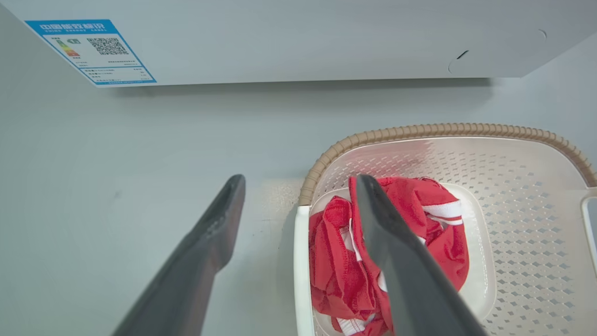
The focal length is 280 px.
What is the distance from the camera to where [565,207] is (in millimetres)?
257

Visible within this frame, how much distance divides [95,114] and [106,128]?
0.023m

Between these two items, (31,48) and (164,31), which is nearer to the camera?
(164,31)

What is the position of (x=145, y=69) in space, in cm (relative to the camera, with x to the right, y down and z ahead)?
(-15.5, -10.0, 27.8)

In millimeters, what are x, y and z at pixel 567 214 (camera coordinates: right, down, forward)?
(253, 44, 256)

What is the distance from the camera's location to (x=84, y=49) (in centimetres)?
23.6

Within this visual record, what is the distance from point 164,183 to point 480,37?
37.1cm

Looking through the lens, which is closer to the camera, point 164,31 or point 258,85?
point 164,31

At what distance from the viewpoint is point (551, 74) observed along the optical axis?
16.61 inches

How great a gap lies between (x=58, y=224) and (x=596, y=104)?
765mm

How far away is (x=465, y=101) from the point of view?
39.0cm

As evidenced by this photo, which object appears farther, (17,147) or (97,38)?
(17,147)

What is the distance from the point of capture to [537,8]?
0.774ft

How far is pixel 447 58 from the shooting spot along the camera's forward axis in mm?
311

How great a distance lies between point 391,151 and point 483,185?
0.492 ft

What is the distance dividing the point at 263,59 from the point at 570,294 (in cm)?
36.8

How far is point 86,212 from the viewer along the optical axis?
30.1 centimetres

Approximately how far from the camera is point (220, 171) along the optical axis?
1.076 feet

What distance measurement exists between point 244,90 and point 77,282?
0.910 feet

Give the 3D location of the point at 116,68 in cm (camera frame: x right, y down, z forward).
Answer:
(-18.1, -9.8, 26.8)

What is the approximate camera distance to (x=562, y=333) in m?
0.250
